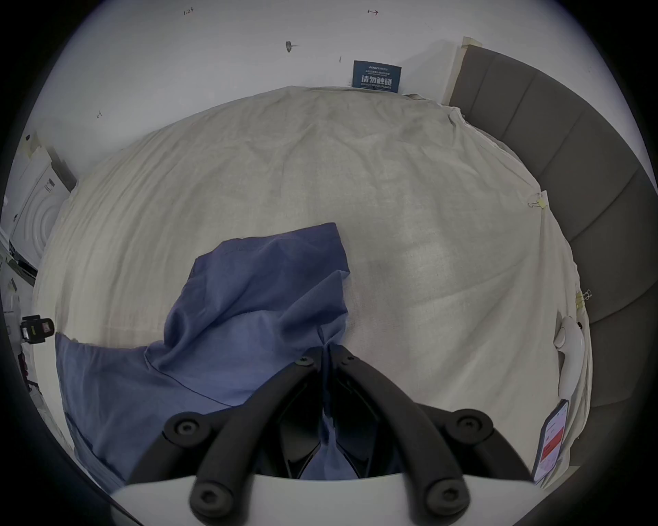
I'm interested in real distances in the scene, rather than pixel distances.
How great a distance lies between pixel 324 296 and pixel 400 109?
0.505 metres

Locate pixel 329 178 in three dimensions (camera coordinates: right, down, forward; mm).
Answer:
(0, -106, 229)

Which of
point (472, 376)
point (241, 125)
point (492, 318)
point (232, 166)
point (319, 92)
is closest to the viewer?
point (472, 376)

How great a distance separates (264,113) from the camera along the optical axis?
0.354 metres

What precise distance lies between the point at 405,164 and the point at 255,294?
0.257 metres

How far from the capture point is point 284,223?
0.197m

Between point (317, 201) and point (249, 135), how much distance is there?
9.21 inches

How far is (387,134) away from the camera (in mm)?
288

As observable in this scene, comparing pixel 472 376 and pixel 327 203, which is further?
pixel 327 203

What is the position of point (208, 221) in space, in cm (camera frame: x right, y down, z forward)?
(-14.4, -5.1, 20.1)

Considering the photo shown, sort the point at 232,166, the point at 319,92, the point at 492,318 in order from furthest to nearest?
the point at 319,92
the point at 232,166
the point at 492,318

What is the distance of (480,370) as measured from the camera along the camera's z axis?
0.416 ft

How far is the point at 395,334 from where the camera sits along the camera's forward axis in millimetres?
148

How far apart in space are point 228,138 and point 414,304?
0.418 metres

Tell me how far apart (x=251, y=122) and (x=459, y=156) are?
1.394 ft

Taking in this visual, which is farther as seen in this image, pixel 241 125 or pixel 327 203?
pixel 241 125

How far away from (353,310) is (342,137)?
0.905 feet

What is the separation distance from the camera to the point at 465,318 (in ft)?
0.490

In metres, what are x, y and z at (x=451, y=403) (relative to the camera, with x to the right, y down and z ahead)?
(0.106, 0.121, 0.118)

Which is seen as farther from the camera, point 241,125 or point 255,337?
point 241,125

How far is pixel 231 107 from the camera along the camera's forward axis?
413 millimetres

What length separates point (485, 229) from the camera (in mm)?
193

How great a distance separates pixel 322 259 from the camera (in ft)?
0.557
